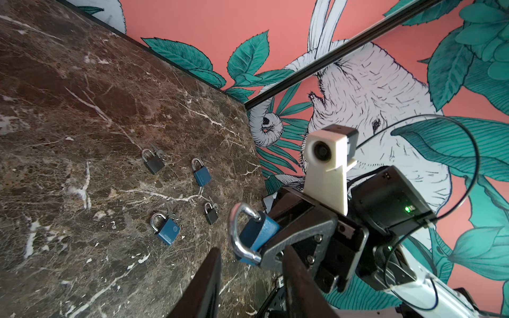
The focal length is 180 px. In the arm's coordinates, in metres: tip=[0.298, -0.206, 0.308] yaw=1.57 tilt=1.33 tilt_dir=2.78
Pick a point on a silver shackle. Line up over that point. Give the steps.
Silver shackle: pixel (242, 251)
Where the gripper would land: (55, 287)
Offset right in the image ≈ 0.022 m
Offset up in the image ≈ 0.009 m
Image right, in the arm's axes = (cos(yaw), sin(yaw)) = (cos(1.57), sin(1.57)) = (0.001, 1.000)
Image up, in the arm's axes = (-sin(yaw), cos(yaw)) = (-1.000, 0.001)
Move = offset right × image right + offset up × image up = 0.022 × (0.001, 1.000) + 0.009 × (-1.000, 0.001) = (-0.009, 0.022) m
New position = tip + move = (0.298, -0.206) + (-0.009, 0.022) = (0.289, -0.184) m
Length of the move = √((-0.009)² + 0.022²) = 0.024 m
Lined up before the move (within 0.02 m)? 0.024 ≥ 0.02, so no
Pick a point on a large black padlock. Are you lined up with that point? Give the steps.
Large black padlock: pixel (154, 163)
Where the gripper would land: (55, 287)
Offset right in the image ≈ 0.053 m
Offset up in the image ≈ 0.203 m
Image right, in the arm's axes = (cos(yaw), sin(yaw)) = (cos(1.57), sin(1.57)) = (0.001, 1.000)
Image up, in the arm's axes = (-sin(yaw), cos(yaw)) = (-1.000, 0.001)
Move = offset right × image right + offset up × image up = 0.053 × (0.001, 1.000) + 0.203 × (-1.000, 0.001) = (-0.203, 0.053) m
New position = tip + move = (0.298, -0.206) + (-0.203, 0.053) = (0.095, -0.153) m
Length of the move = √((-0.203)² + 0.053²) = 0.210 m
Lined up (within 0.02 m)? 0.210 ≥ 0.02, so no
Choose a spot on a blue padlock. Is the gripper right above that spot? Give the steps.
Blue padlock: pixel (200, 171)
Where the gripper would land: (55, 287)
Offset right in the image ≈ 0.169 m
Offset up in the image ≈ 0.244 m
Image right, in the arm's axes = (cos(yaw), sin(yaw)) = (cos(1.57), sin(1.57)) = (0.001, 1.000)
Image up, in the arm's axes = (-sin(yaw), cos(yaw)) = (-1.000, 0.001)
Move = offset right × image right + offset up × image up = 0.169 × (0.001, 1.000) + 0.244 × (-1.000, 0.001) = (-0.244, 0.169) m
New position = tip + move = (0.298, -0.206) + (-0.244, 0.169) = (0.054, -0.037) m
Length of the move = √((-0.244)² + 0.169²) = 0.297 m
Lined up (within 0.02 m)? 0.297 ≥ 0.02, so no
